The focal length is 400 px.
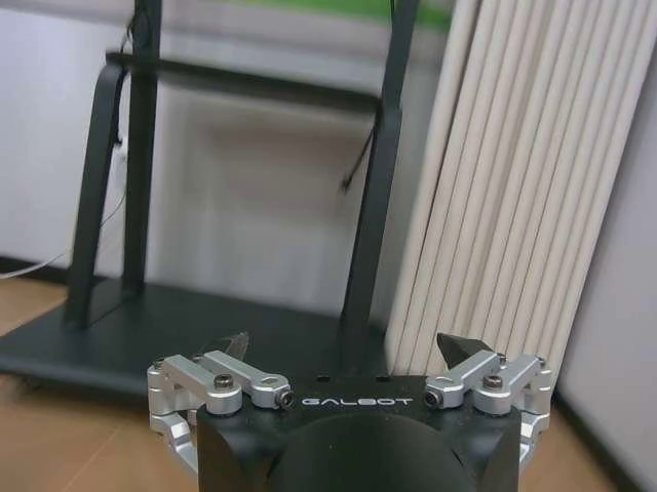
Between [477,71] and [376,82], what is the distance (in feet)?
0.757

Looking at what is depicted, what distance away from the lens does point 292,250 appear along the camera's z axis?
100.7cm

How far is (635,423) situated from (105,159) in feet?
3.319

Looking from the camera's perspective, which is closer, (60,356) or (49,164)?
(60,356)

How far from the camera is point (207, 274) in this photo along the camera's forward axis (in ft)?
3.413

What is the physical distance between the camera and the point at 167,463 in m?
0.588

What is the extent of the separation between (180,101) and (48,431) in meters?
0.722

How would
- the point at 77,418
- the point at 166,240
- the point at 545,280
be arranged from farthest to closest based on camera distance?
the point at 166,240
the point at 545,280
the point at 77,418

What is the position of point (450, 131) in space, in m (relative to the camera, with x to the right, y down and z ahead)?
(0.249, -0.231, 0.788)

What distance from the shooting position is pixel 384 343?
0.894 metres

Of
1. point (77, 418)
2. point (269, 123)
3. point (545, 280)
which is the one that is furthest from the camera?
point (269, 123)

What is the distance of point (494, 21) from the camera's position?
28.76 inches

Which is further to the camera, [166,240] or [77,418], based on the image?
[166,240]

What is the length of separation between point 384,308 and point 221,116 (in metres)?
0.603

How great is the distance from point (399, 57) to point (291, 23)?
0.945ft

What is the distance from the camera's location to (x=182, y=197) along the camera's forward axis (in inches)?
39.55

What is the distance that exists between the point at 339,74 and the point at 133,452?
0.831 m

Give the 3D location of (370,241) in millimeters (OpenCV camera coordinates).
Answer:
(81, -13, 706)

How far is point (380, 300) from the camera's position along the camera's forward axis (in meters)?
0.971

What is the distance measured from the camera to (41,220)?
105.8cm

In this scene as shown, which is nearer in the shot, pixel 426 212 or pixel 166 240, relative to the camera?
pixel 426 212

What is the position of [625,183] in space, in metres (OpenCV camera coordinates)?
(0.586, -0.126, 0.772)

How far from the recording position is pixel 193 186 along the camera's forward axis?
39.20 inches
